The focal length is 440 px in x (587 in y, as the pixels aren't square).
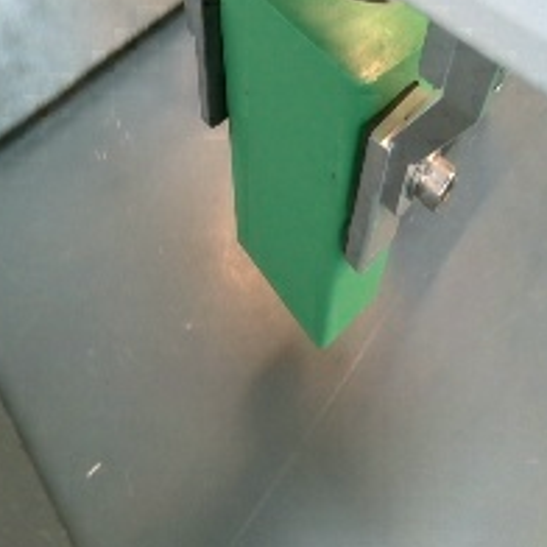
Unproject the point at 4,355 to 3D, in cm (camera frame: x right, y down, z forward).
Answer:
(-14.5, 3.3, 23.1)

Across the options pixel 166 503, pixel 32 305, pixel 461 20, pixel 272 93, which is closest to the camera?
pixel 461 20

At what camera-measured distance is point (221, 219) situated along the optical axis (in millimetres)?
270

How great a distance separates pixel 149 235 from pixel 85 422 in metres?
0.09

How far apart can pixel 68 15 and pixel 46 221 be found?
124 mm

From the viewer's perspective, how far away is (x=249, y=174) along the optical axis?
6.71 inches

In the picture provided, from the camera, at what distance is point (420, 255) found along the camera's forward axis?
0.851 feet

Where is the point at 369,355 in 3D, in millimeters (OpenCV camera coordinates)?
(50, 32, 232)

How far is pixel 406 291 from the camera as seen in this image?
249 mm

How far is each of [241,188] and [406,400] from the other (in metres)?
0.12

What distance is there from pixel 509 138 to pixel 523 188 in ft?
0.11

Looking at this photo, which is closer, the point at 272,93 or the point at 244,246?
the point at 272,93

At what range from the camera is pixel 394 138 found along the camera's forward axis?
0.11 m

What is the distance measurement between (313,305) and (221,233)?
0.351ft

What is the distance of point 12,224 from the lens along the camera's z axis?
0.881ft

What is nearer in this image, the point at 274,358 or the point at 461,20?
the point at 461,20

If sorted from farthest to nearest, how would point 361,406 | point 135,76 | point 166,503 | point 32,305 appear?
1. point 135,76
2. point 32,305
3. point 361,406
4. point 166,503

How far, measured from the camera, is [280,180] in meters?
0.15

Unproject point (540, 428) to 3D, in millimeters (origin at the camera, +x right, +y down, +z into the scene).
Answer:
(130, 57, 216)

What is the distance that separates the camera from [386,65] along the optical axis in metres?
0.11

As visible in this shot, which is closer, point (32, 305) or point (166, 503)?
point (166, 503)

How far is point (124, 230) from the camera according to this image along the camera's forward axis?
0.876 feet

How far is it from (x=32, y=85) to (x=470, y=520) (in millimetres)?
331
